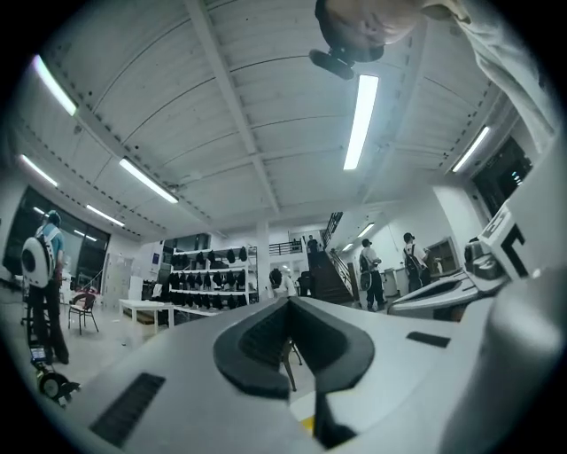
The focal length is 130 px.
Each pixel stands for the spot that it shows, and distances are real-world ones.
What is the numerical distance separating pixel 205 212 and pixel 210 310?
7.189ft

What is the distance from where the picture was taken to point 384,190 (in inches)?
102.79

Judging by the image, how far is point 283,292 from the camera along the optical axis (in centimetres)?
209.8

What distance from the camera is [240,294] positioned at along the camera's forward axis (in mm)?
2048

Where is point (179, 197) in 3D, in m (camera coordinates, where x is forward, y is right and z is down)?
(2.283, -2.180, -0.658)

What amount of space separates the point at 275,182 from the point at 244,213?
124.8cm

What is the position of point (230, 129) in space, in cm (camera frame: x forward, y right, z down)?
(135.8, -67.8, -124.3)

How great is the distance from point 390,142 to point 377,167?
53.6 cm

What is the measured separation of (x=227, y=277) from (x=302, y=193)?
2.147 meters

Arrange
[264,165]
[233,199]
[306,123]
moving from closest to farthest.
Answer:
[306,123]
[264,165]
[233,199]

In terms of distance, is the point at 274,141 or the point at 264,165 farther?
the point at 264,165

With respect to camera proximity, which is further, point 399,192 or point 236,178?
point 399,192

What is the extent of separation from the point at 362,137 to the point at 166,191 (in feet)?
9.083

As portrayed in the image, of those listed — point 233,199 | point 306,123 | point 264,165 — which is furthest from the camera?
point 233,199

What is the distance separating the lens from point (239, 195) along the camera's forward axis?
101.08 inches

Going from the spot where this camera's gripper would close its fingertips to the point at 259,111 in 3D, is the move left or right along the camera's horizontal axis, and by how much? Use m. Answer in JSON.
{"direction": "left", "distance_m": 0.307}

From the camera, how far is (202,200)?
255.5cm

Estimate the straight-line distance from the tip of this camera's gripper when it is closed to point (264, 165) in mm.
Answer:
2149

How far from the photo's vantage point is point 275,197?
2.732 meters

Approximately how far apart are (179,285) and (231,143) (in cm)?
282.1

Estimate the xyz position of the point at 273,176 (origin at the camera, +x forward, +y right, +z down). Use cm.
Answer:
(218.1, -20.9, -91.0)

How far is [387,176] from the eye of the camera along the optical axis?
2.217 meters

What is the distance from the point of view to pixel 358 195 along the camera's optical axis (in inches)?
112.25

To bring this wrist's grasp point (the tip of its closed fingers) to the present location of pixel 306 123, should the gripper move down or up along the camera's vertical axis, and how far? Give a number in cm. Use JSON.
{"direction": "up", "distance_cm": 136.5}

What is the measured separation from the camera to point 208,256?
228.7 cm

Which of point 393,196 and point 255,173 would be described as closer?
point 255,173

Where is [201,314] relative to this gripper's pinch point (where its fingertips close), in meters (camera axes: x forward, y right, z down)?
(1.772, -1.481, 1.441)
